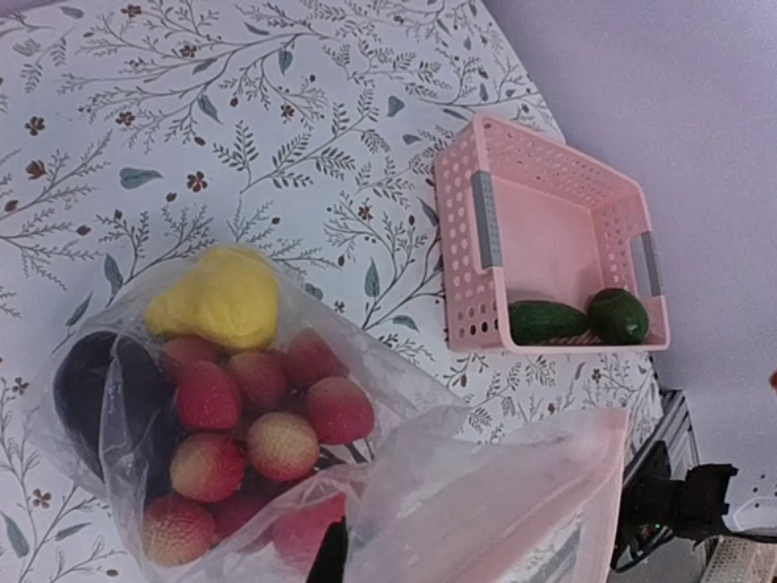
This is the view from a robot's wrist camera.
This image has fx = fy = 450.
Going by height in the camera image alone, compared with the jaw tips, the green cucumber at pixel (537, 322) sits higher.
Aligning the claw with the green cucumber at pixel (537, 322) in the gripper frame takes 6.6 in to the right and 3.5 in down.
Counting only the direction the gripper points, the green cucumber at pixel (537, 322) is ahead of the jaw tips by 11.1 in.
